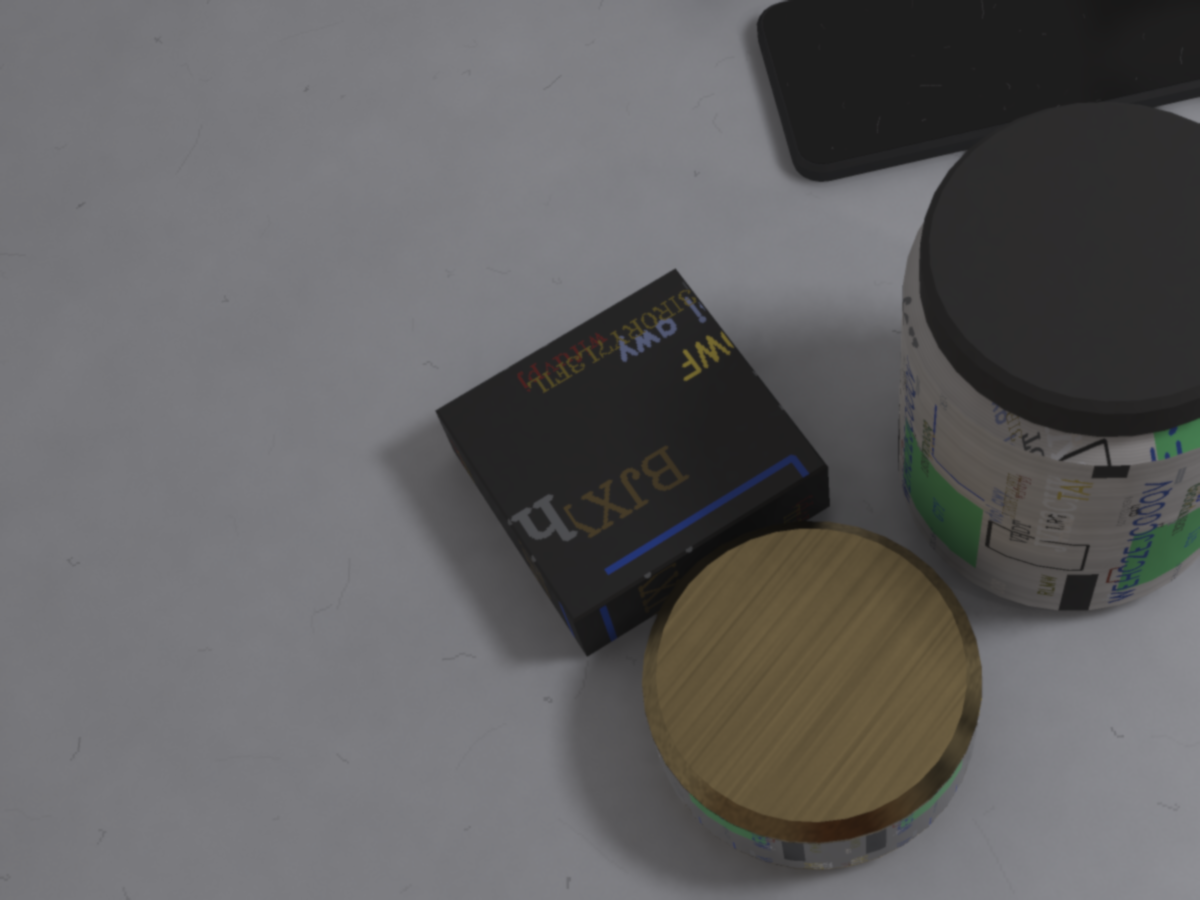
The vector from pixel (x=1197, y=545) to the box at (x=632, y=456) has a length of 149 mm.
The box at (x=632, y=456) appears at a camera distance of 494 mm.
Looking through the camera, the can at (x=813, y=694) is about 449 mm away.
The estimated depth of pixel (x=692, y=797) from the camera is 448 mm.
